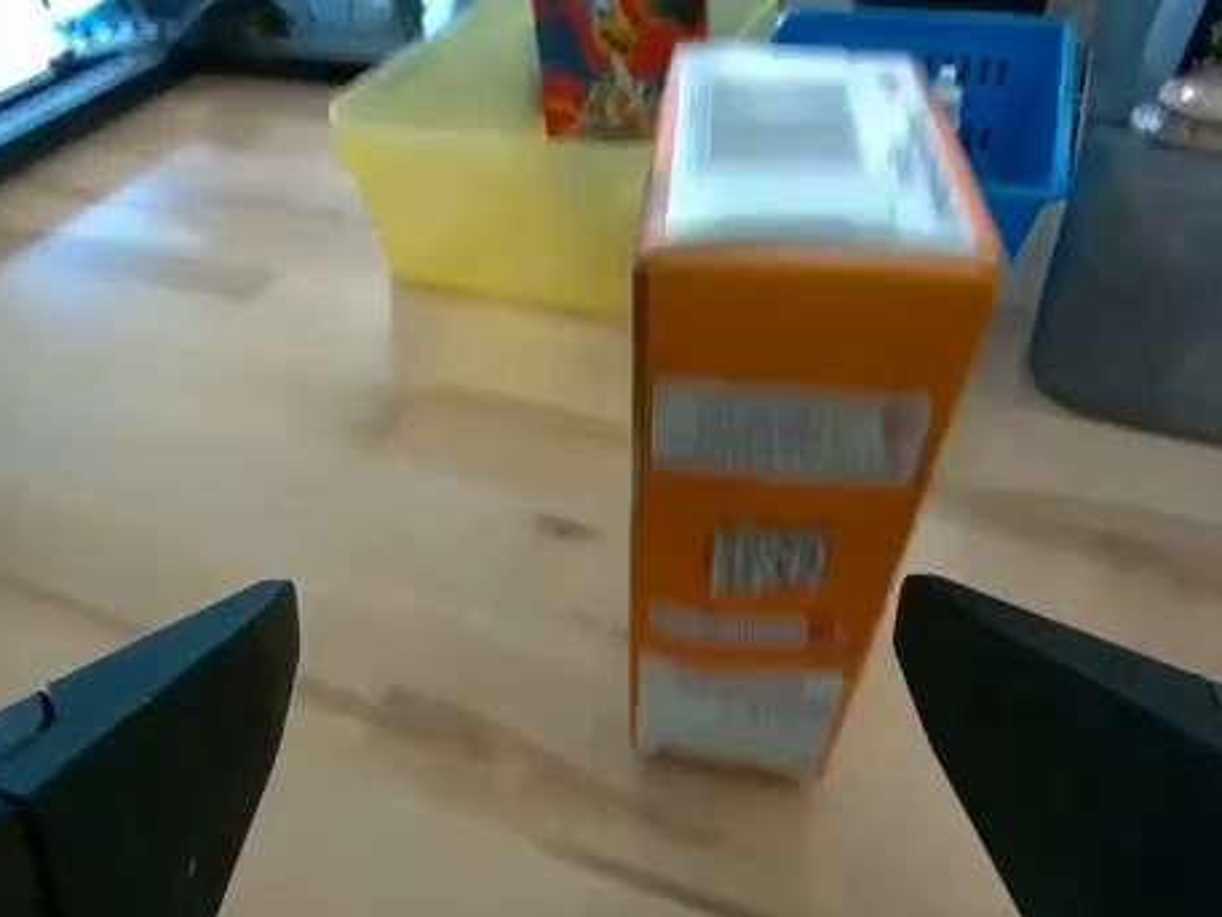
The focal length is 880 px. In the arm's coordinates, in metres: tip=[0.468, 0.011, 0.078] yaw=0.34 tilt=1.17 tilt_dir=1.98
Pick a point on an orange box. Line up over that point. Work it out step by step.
Orange box: at (819, 244)
Where the gripper would land: (661, 900)
Gap right in the picture: about 0.026 m
Gap up in the picture: about 0.024 m
Picture right, in the arm's axes = (cos(yaw), sin(yaw)) = (cos(0.34), sin(0.34)) = (0.943, 0.333)
Picture up, in the arm's axes = (-sin(yaw), cos(yaw)) = (-0.333, 0.943)
Move = gap right * picture right + gap up * picture up = 0.026 * (0.943, 0.333) + 0.024 * (-0.333, 0.943) = (0.017, 0.031) m
Goal = tip + move = (0.468, 0.011) + (0.017, 0.031) = (0.485, 0.042) m
Length of the move = sqrt(0.017^2 + 0.031^2) = 0.035 m
Lined up already (within 0.02 m)? 0.035 >= 0.02, so no
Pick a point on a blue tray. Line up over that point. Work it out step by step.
Blue tray: at (1009, 52)
Where the gripper would land: (661, 900)
Gap right in the picture: about 0.168 m
Gap up in the picture: about 0.302 m
Picture right, in the arm's axes = (cos(yaw), sin(yaw)) = (cos(0.34), sin(0.34)) = (0.943, 0.333)
Picture up, in the arm's axes = (-sin(yaw), cos(yaw)) = (-0.333, 0.943)
Move = gap right * picture right + gap up * picture up = 0.168 * (0.943, 0.333) + 0.302 * (-0.333, 0.943) = (0.058, 0.341) m
Goal = tip + move = (0.468, 0.011) + (0.058, 0.341) = (0.526, 0.352) m
Length of the move = sqrt(0.058^2 + 0.341^2) = 0.346 m
Lined up already (within 0.02 m)? 0.346 >= 0.02, so no
